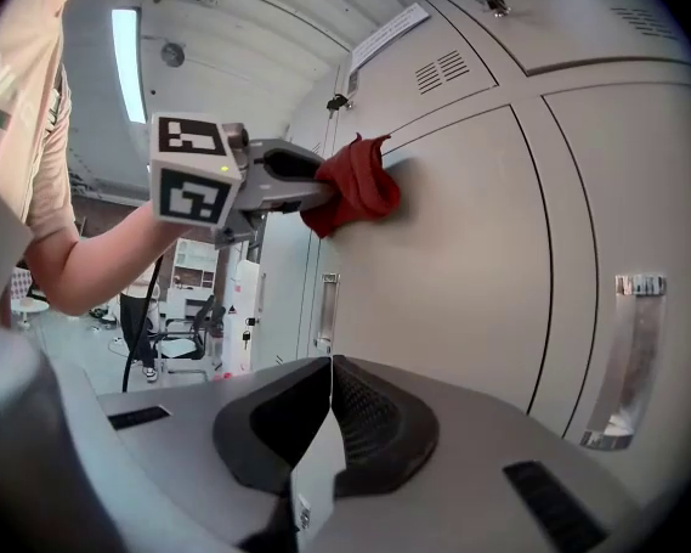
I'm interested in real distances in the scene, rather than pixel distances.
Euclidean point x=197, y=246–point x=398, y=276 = 478 cm
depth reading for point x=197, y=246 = 343 cm
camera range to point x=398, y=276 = 17 cm
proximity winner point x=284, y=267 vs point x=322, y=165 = point x=322, y=165
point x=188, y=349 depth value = 131 cm
